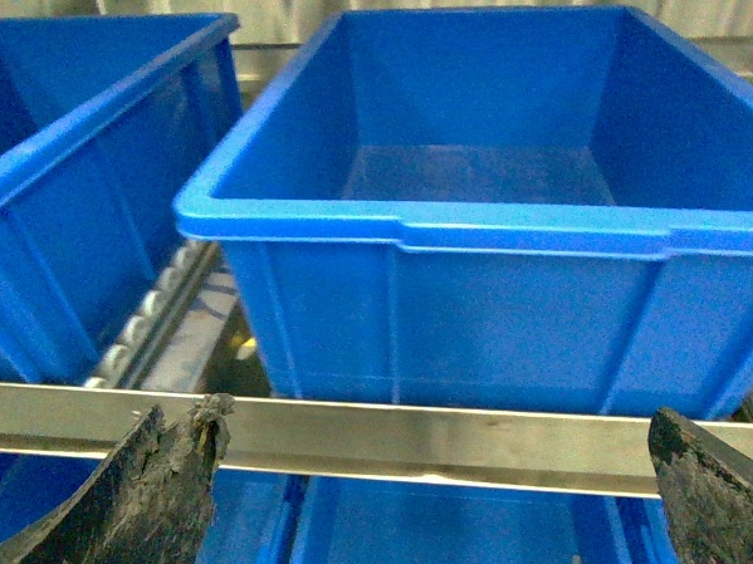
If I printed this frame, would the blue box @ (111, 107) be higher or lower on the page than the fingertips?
higher
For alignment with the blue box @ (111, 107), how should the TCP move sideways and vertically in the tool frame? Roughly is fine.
left: 22cm, up: 1cm
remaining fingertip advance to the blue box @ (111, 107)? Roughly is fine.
33cm
